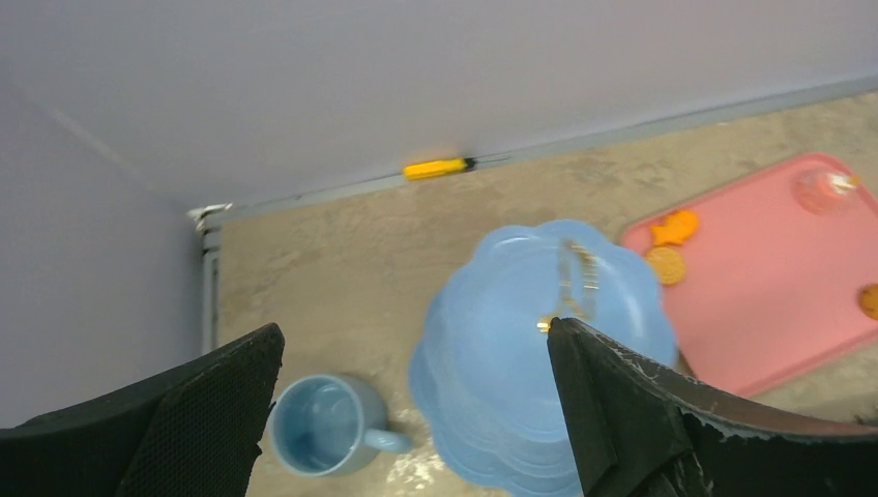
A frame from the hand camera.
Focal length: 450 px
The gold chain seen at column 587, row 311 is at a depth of 0.318 metres.
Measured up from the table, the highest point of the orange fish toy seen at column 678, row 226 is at 0.019 metres.
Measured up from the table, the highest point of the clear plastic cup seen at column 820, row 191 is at 0.036 metres.
